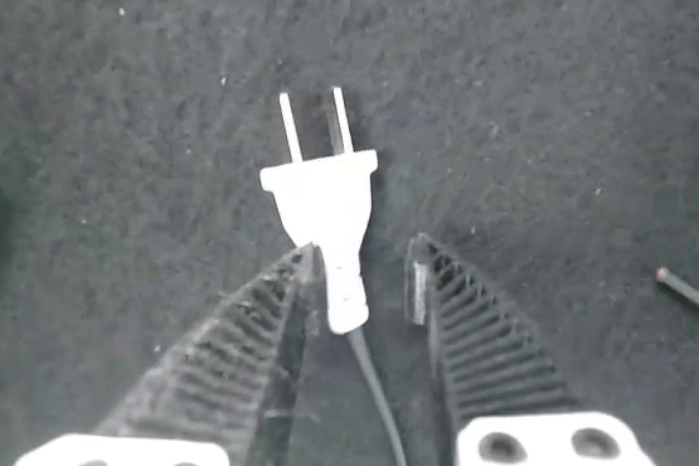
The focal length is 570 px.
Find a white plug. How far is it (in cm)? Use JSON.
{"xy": [321, 194], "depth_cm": 12.3}
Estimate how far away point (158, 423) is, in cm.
8.0
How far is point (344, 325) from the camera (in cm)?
12.5
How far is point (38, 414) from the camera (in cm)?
13.2
